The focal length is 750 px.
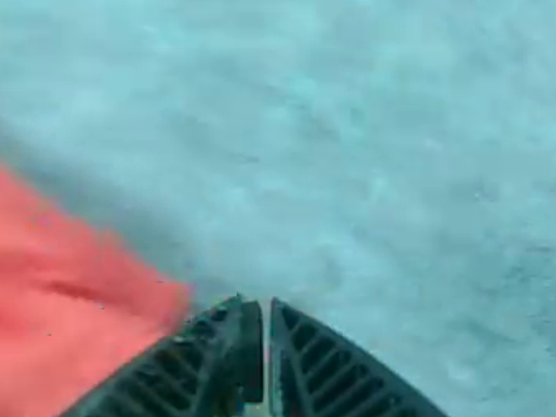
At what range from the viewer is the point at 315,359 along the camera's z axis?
120mm

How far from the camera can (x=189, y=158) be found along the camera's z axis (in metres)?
0.179

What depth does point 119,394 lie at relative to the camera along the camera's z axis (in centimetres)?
10.6

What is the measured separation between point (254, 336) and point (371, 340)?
65mm

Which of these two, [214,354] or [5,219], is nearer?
[214,354]

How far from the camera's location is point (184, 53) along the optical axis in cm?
17.5

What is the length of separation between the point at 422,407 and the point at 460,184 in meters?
0.089

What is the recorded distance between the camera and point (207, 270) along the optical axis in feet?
0.598

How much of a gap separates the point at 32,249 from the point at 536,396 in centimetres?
12.7

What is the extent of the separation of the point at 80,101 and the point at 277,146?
0.153 feet

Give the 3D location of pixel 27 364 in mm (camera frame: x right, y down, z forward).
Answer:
(-55, 35, 169)

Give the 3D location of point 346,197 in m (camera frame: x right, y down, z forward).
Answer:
(0.017, -0.003, 0.181)

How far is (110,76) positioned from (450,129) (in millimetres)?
81

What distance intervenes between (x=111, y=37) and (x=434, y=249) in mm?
91

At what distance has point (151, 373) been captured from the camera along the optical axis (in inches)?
4.39

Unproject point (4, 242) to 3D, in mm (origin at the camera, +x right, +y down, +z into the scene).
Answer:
(-59, 7, 166)

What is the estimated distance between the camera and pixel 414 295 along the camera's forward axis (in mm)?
184

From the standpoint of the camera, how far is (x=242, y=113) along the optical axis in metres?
0.178

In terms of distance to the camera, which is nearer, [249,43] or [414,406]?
[414,406]

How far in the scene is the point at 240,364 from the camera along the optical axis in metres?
0.125

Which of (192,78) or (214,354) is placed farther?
(192,78)
